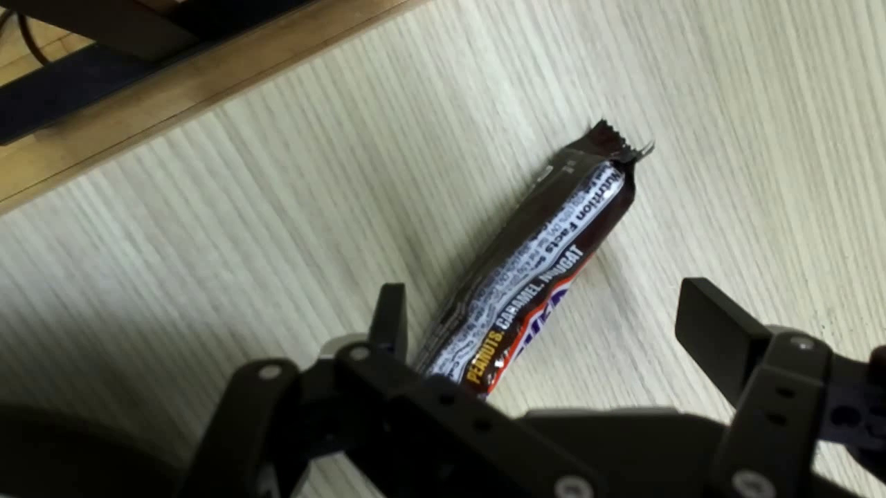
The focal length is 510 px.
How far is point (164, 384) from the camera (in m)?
0.18
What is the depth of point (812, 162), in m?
0.19
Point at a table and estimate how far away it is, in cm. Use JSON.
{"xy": [228, 220], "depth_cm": 17.3}
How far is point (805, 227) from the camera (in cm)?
19.6
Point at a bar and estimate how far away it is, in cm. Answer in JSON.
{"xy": [529, 265], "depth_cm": 16.0}
